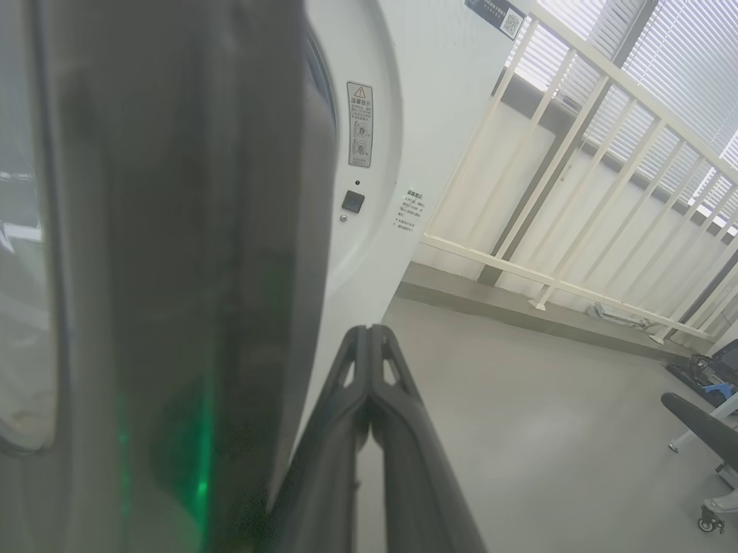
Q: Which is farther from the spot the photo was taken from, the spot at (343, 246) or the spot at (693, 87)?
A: The spot at (693, 87).
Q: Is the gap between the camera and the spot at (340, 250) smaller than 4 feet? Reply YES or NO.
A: YES.
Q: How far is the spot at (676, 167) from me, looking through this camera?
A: 5.4 feet.
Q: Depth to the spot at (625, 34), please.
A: 4.6 feet.
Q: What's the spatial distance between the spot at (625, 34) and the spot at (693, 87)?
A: 1.6 feet.
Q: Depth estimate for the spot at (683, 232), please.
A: 6.0 feet.
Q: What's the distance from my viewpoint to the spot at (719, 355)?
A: 6.8 feet.
